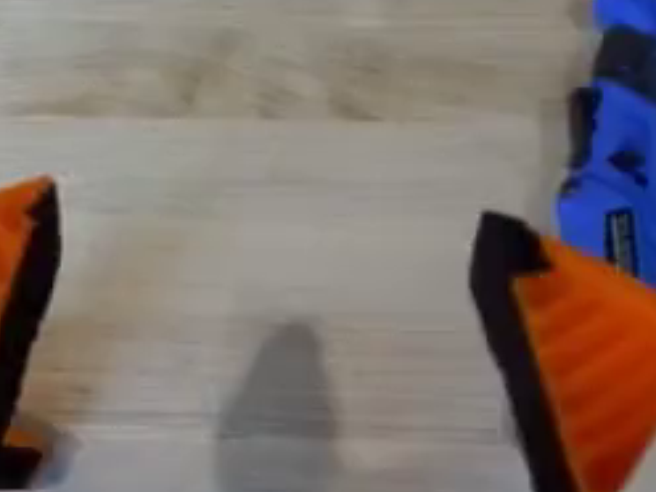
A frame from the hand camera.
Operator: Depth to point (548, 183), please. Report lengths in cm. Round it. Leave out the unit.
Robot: 42
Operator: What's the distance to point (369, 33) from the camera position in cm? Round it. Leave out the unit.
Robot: 44
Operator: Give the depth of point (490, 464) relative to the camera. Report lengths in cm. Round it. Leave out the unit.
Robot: 39
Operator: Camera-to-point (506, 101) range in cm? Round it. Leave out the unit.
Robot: 43
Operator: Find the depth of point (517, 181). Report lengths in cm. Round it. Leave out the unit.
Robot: 42
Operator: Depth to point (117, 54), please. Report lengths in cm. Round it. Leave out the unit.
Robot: 44
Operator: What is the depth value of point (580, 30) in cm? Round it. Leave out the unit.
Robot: 44
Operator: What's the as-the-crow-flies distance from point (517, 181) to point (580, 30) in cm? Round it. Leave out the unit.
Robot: 8
